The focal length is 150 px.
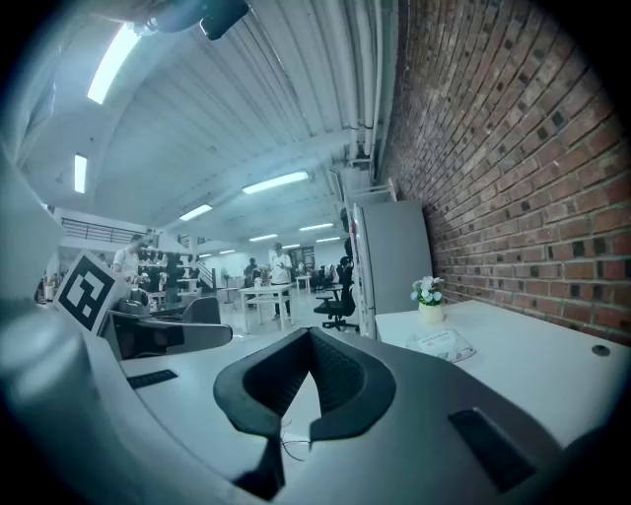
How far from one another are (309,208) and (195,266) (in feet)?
11.832

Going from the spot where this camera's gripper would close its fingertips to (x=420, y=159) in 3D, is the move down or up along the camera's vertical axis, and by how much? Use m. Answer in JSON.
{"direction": "up", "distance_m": 0.822}

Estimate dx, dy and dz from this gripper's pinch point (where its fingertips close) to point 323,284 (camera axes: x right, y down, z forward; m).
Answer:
(0.252, 0.753, 3.600)

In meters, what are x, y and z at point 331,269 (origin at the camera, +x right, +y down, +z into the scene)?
(0.447, 0.432, 3.737)

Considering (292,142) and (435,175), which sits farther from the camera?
(292,142)

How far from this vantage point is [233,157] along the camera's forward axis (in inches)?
77.66

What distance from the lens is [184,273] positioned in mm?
3357

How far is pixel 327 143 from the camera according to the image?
180.7cm

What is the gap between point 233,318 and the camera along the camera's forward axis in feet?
9.856

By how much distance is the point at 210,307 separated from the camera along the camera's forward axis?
1.402 metres

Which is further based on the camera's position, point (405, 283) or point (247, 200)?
point (247, 200)

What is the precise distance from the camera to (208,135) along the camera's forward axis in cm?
145.6

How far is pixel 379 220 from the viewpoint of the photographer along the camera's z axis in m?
1.113

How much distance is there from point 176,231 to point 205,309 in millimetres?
3805

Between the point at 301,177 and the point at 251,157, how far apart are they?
88.1cm

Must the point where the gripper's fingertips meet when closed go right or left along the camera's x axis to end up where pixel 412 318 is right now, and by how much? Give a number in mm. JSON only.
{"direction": "right", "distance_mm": 488}

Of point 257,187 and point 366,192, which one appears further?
point 257,187

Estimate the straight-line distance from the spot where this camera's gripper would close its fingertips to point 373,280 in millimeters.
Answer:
1096

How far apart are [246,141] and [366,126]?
1.623 meters

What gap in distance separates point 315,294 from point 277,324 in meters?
1.286

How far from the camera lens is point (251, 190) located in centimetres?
242.3

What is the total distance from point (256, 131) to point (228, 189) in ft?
5.039

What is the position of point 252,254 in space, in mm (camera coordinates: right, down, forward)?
(-1677, 59, 3896)

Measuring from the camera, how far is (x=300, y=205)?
3759 millimetres

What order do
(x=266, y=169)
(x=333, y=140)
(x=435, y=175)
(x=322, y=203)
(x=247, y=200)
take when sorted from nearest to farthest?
1. (x=435, y=175)
2. (x=333, y=140)
3. (x=266, y=169)
4. (x=247, y=200)
5. (x=322, y=203)

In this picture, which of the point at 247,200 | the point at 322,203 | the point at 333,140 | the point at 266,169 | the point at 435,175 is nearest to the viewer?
the point at 435,175

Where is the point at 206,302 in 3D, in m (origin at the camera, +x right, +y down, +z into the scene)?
(-1.173, 0.540, 1.372)
